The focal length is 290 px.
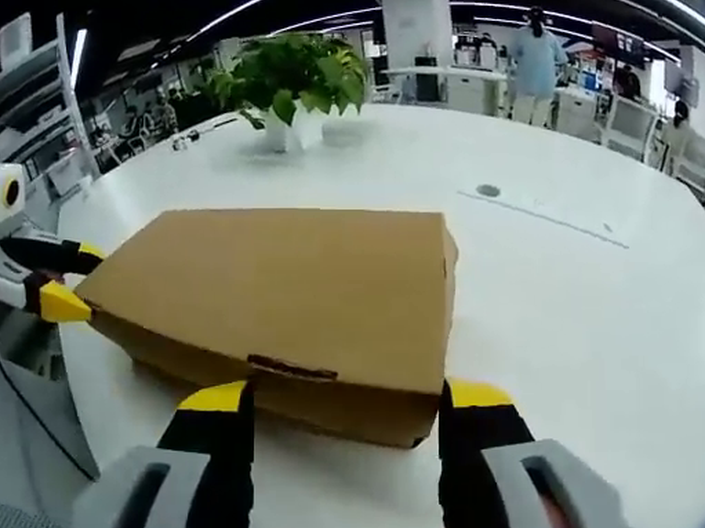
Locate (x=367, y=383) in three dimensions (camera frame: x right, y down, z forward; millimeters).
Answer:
(6, 45, 102)

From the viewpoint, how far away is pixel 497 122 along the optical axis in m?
0.737

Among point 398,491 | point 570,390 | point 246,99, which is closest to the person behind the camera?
point 398,491

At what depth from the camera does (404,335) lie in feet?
0.385

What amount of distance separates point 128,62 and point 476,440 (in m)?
6.716

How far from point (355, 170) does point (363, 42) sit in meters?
5.986

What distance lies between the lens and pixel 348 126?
77.2 cm

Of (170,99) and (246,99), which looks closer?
(246,99)

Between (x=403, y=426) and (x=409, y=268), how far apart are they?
81 mm

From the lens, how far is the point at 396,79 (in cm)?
372.0

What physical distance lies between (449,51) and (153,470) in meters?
5.771

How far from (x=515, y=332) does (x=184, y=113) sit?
341.5 centimetres

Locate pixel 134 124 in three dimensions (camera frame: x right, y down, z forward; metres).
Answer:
(-4.055, -2.588, 3.826)

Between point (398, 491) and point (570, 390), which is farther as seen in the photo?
point (570, 390)

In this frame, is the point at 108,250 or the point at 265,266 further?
the point at 108,250

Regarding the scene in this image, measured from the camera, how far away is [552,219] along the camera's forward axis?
34.5 cm

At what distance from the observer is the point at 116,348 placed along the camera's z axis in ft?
0.816

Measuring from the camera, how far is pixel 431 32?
12.156 ft

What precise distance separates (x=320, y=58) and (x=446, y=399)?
604 millimetres

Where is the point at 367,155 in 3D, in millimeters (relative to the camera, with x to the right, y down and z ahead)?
(32, -226, 573)

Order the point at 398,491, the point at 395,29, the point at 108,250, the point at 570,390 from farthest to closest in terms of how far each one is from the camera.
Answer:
the point at 395,29 → the point at 108,250 → the point at 570,390 → the point at 398,491

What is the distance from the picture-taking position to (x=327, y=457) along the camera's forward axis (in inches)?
6.67

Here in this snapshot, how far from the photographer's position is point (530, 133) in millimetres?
654
